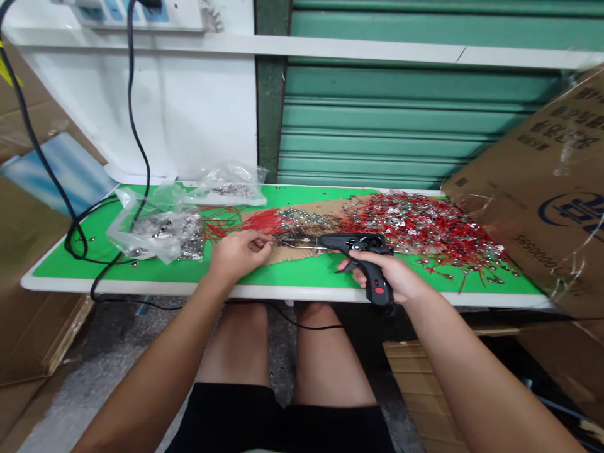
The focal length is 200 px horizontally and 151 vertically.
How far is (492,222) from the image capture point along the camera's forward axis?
1.690 feet

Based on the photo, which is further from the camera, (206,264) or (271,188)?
(271,188)

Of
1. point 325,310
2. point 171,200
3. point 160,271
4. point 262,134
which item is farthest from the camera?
point 325,310

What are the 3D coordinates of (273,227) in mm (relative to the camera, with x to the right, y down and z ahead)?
(-64, 2, 432)

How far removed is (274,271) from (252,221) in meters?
0.161

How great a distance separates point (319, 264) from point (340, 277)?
0.046 meters

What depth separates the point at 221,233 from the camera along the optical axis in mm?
408

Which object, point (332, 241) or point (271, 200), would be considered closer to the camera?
point (332, 241)

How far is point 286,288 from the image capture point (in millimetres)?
340

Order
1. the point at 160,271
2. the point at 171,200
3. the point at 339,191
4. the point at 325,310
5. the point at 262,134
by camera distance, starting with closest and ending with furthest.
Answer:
the point at 160,271
the point at 171,200
the point at 262,134
the point at 325,310
the point at 339,191

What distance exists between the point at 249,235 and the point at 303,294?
165mm

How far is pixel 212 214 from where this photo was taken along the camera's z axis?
0.445m

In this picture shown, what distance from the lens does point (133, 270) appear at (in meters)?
0.321

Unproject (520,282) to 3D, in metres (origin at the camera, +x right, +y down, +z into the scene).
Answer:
(0.406, 0.141, 0.444)

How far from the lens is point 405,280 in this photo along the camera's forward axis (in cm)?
30.7

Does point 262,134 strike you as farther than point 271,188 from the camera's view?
No

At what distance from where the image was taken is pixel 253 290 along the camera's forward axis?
327 millimetres

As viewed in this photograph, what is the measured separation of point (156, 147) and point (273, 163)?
306 mm

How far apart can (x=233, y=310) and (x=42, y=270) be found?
74.3cm

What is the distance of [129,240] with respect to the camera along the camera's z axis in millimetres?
245

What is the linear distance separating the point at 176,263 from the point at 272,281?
7.52 inches

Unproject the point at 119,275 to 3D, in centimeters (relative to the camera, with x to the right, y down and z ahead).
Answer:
(-33.0, 11.8, 30.7)

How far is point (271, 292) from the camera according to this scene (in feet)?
1.087
